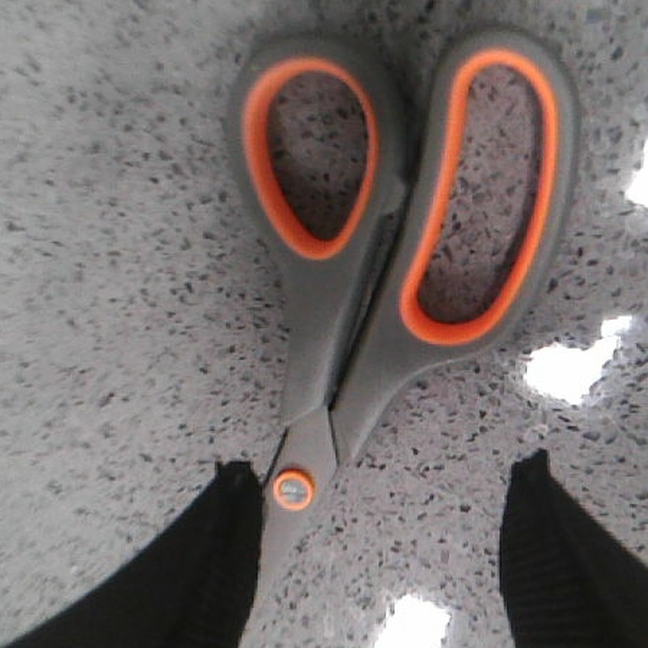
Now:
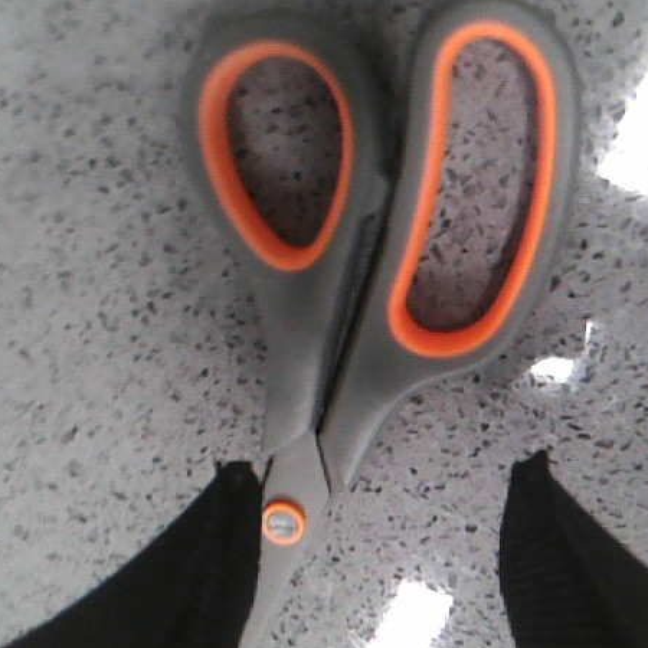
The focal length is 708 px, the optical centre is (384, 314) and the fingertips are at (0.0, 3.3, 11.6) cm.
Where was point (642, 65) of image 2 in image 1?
[638, 94]
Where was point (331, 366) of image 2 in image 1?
[346, 348]
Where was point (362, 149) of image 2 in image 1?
[385, 154]
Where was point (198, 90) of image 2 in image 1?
[243, 96]
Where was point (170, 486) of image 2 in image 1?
[193, 451]
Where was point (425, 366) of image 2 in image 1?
[431, 353]
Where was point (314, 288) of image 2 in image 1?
[335, 276]
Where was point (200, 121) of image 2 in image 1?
[244, 124]
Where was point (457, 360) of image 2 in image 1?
[459, 349]
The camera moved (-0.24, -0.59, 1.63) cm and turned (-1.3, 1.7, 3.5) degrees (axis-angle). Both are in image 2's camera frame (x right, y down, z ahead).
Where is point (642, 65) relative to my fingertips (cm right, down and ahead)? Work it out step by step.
Same point in image 1: (638, 94)
Lens distortion: small
Corrected for the turn = (638, 94) rotated by (1.3, -1.7, -3.5) degrees = (602, 64)
Shift in x = 602 - 642 = -40 px
Pixels from centre = 602 - 384 = 218 px
Depth = (focal length · move right - pixels from centre · move ahead) / shift = (708 · (-0.24) - 218 · 1.63) / (-40) = (-169.92 - 355.34) / (-40) = -525.26 / (-40) = 13.1 cm
Right of the camera = (x - centre x) · depth / focal length = (642 - 384) · 13.1 / 708 = 4.8 cm
Down from the camera = (y - centre y) · depth / focal length = (65 - 314) · 13.1 / 708 = -4.6 cm
Offset = (right, down, depth) - fingertips = (4.8, -4.6, 13.1) - (0.0, 3.3, 11.6) = (4.8, -7.9, 1.5) cm
Between the fingers? no
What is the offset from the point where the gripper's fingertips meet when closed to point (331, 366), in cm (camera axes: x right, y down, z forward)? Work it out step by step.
Same point in image 1: (346, 348)
Lens distortion: small
Corrected for the turn = (346, 348) rotated by (1.3, -1.7, -3.5) degrees = (327, 335)
Shift in y = 335 - 366 = -31 px
Pixels from centre = 335 - 314 = 21 px
Depth = (focal length · move down - pixels from centre · move ahead) / shift = (708 · (-0.59) - 21 · 1.63) / (-31) = (-417.72 - 34.23) / (-31) = -451.95 / (-31) = 14.6 cm
Right of the camera = (x - centre x) · depth / focal length = (331 - 384) · 14.6 / 708 = -1.1 cm
Down from the camera = (y - centre y) · depth / focal length = (366 - 314) · 14.6 / 708 = 1.1 cm
Offset = (right, down, depth) - fingertips = (-1.1, 1.1, 14.6) - (0.0, 3.3, 11.6) = (-1.1, -2.2, 3.0) cm
Between the fingers? no
